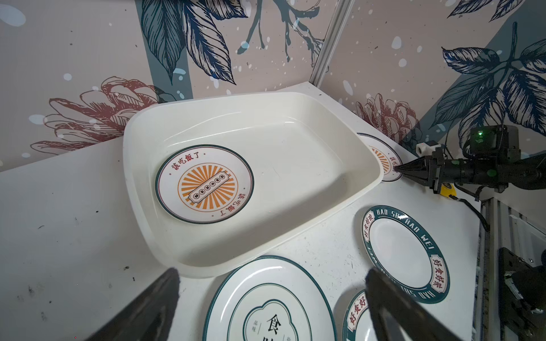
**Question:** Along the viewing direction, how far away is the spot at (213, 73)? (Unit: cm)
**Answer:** 51.0 cm

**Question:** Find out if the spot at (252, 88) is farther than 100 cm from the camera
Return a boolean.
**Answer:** false

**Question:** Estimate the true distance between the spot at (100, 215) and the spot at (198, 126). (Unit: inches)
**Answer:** 9.2 in

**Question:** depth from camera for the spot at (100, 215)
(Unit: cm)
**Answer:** 30.8 cm

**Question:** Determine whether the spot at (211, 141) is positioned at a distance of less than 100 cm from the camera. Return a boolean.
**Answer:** true

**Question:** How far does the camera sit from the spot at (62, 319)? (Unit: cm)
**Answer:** 22.8 cm

